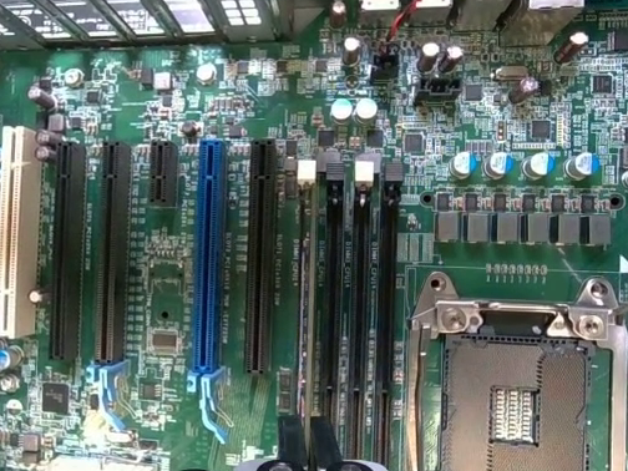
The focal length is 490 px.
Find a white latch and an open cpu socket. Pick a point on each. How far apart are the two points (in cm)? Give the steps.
White latch: pixel (304, 172), depth ≈ 17.7 cm
Open cpu socket: pixel (516, 408), depth ≈ 18.0 cm
Gap across the image ≈ 11.7 cm
Depth gap = 18.0 − 17.7 = 0.3 cm
Distance = √(gap across the image² + depth gap²) = √(11.7² + 0.3²) = 11.7 cm
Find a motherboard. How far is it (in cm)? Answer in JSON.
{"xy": [167, 315], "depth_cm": 20.2}
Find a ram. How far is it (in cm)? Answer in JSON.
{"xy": [304, 315], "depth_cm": 19.1}
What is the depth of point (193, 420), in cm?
19.9
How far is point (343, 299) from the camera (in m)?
0.189
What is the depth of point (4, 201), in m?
0.198
